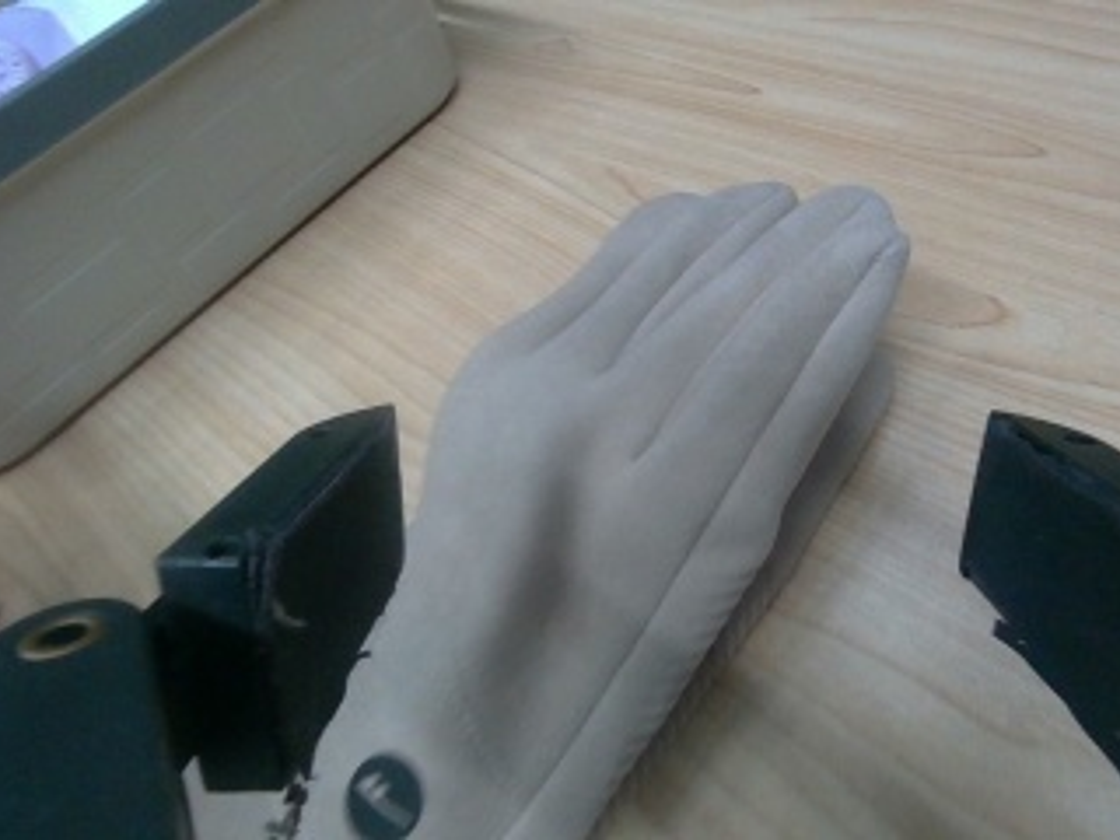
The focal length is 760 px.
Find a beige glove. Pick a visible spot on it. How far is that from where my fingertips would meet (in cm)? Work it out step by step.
Where the fingertips would meet: at (667, 463), depth ~ 11.2 cm
Beige glove: at (642, 411), depth ~ 16.0 cm
Forward = object depth - fingertip depth = 16.0 - 11.2 = 4.8 cm
Right of the fingertips ~ -0.2 cm
Down from the fingertips ~ -0.8 cm
Distance = sqrt(forward**2 + right**2 + down**2) = sqrt(4.8**2 + (-0.2)**2 + (-0.8)**2) = 4.9 cm
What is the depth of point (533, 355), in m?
0.174
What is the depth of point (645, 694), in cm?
13.6
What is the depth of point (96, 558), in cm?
22.2
